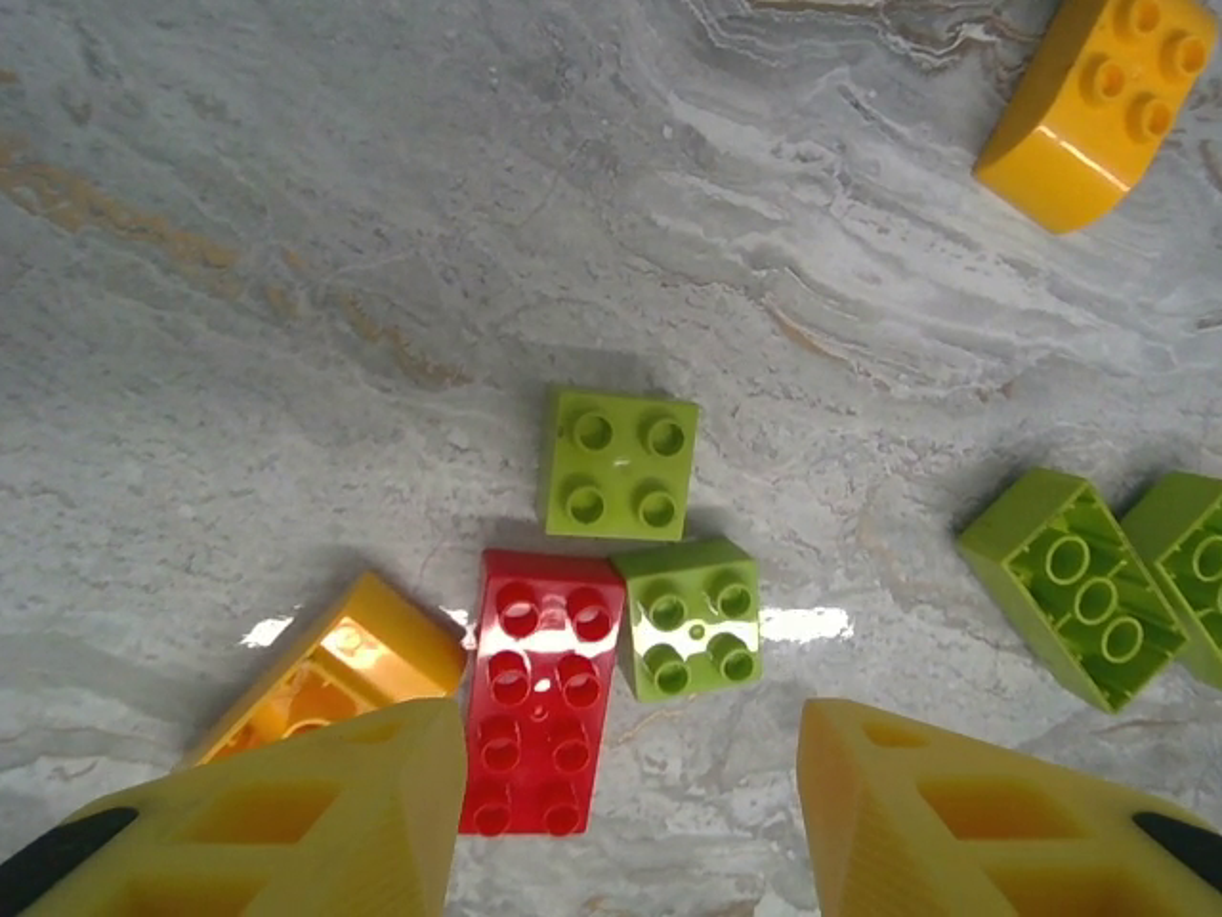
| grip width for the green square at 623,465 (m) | 0.032 |
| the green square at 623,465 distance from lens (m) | 0.163 |
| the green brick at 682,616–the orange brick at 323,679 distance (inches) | 3.1 |
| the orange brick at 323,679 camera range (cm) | 15.5 |
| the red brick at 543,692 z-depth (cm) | 17.0 |
